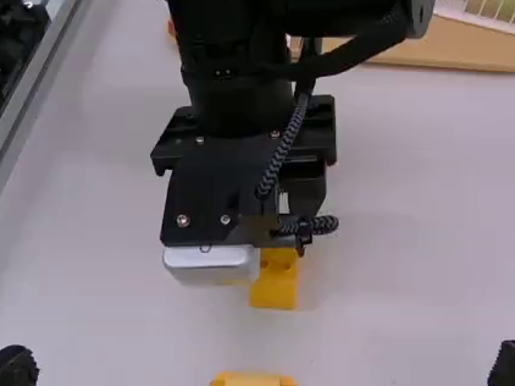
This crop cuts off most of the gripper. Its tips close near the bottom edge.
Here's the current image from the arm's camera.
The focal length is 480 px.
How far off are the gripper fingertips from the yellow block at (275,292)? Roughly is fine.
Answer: The yellow block at (275,292) sits 23cm from the gripper's fingertips.
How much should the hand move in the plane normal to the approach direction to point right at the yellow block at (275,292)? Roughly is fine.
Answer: To line the gripper up with the yellow block at (275,292) in its own frame, it should move 1cm right and 13cm down.
